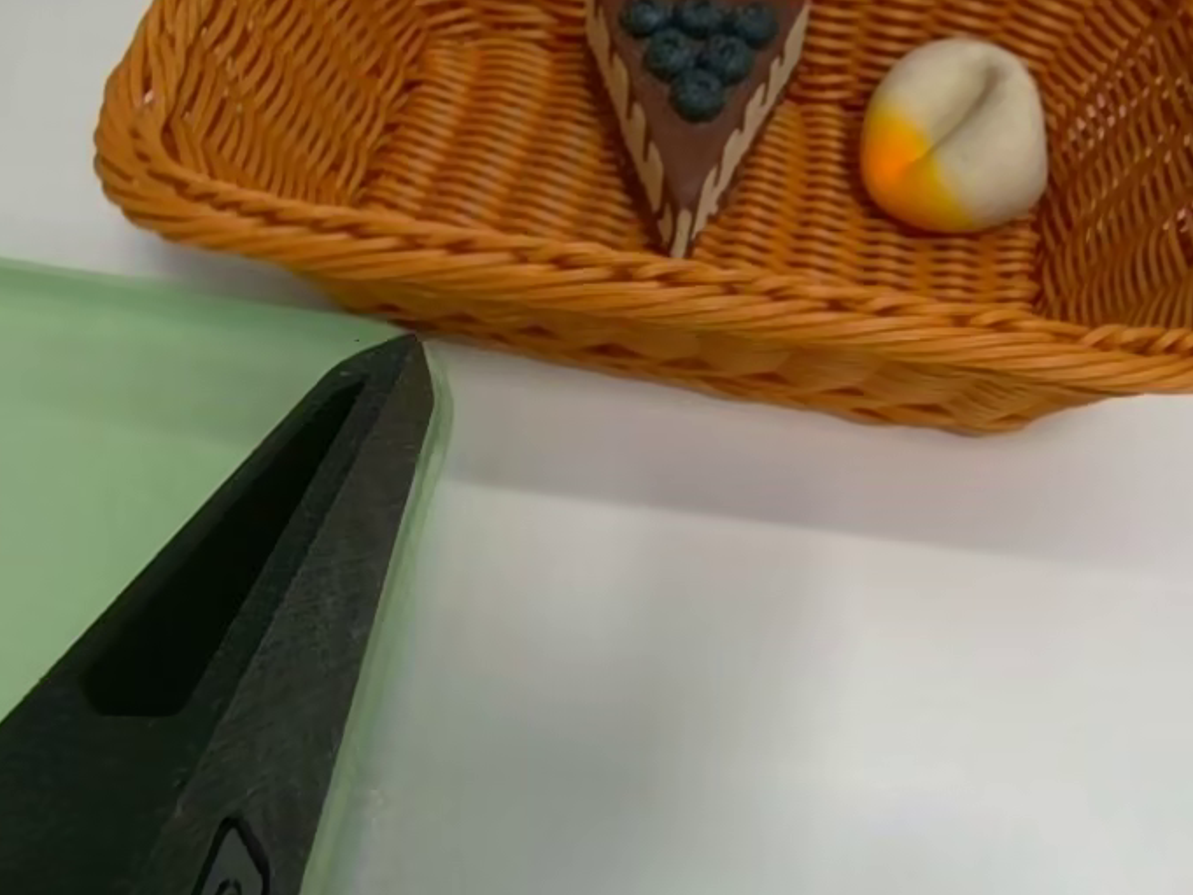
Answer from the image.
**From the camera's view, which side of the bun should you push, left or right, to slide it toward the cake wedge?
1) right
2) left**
1) right

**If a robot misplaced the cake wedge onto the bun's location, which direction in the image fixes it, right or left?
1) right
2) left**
2) left

